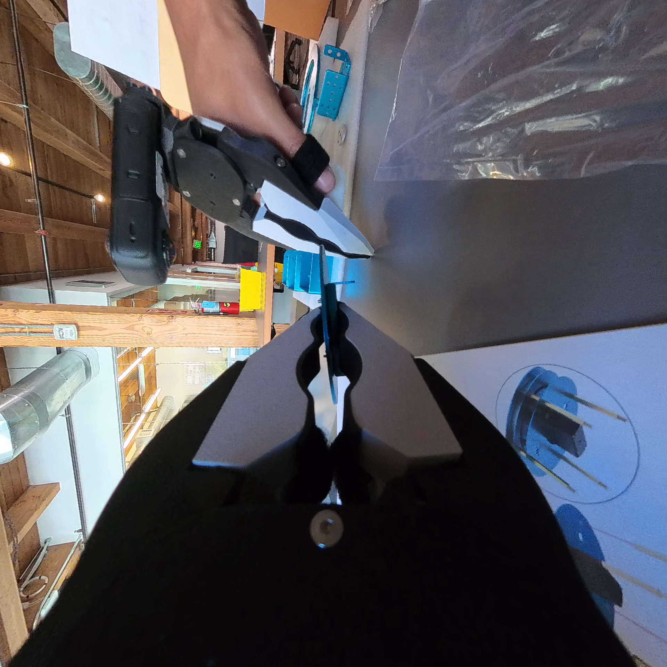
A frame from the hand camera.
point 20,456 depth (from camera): 350.1 centimetres.
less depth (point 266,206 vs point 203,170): Point 203,170.
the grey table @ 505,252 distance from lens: 12.1 centimetres.
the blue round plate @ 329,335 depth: 12.1 centimetres.
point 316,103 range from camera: 35.8 centimetres.
